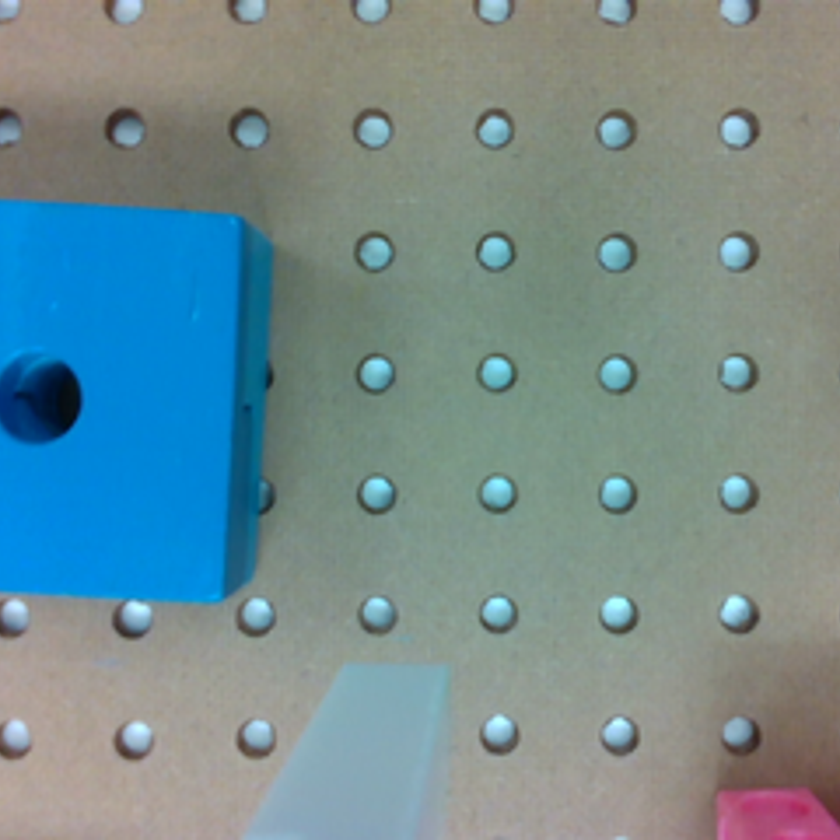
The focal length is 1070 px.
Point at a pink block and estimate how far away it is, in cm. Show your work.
Location: (789, 813)
Edge pixels: (719, 813), (827, 813)
Span in pixels = 827 - 719 = 108 px
Physical span: about 2.1 cm
Distance = focal length * physical span / span in pixels = 1070 * 2.1 / 108 = 20.8 cm
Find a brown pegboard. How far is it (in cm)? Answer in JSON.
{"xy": [57, 64], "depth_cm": 22.3}
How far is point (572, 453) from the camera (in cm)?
22.5
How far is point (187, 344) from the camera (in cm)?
19.4
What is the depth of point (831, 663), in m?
0.23
